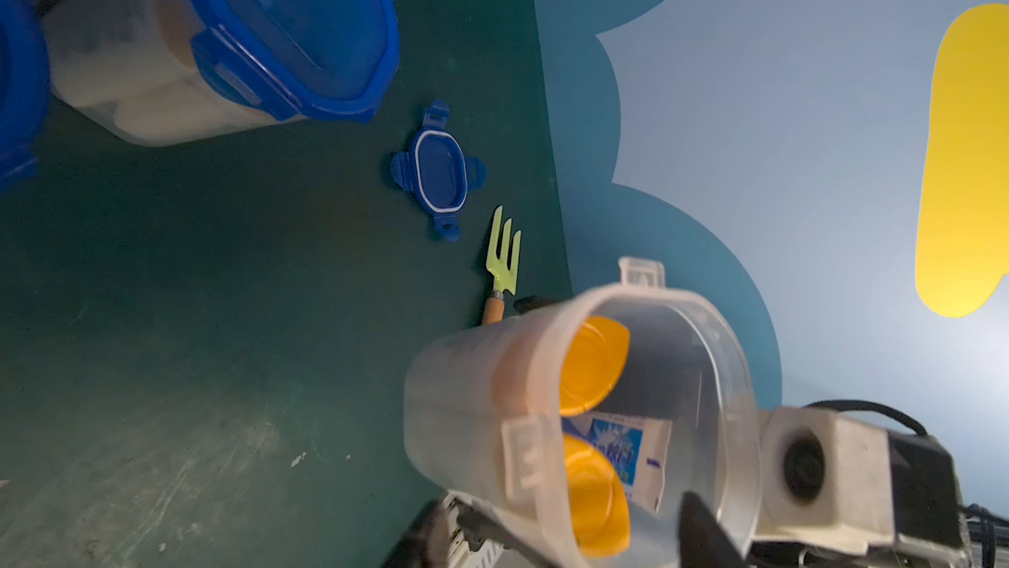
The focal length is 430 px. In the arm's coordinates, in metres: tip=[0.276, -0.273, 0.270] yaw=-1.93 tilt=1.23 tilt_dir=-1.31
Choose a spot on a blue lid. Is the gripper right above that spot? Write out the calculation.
Blue lid: pixel (298, 44)
Going straight down, the gripper lands at: (51, 408)
Gap right in the image ≈ 0.007 m
Gap up in the image ≈ 0.132 m
Image right, in the arm's axes = (cos(yaw), sin(yaw)) = (cos(-1.93), sin(-1.93)) = (-0.352, -0.936)
Image up, in the arm's axes = (-sin(yaw), cos(yaw)) = (0.936, -0.352)
Move = gap right × image right + gap up × image up = 0.007 × (-0.352, -0.936) + 0.132 × (0.936, -0.352) = (0.121, -0.053) m
Target = tip + move = (0.276, -0.273) + (0.121, -0.053) = (0.397, -0.326) m
Distance to move = √(0.121² + (-0.053)²) = 0.132 m
Lined up (within 0.02 m)? 0.132 ≥ 0.02, so no
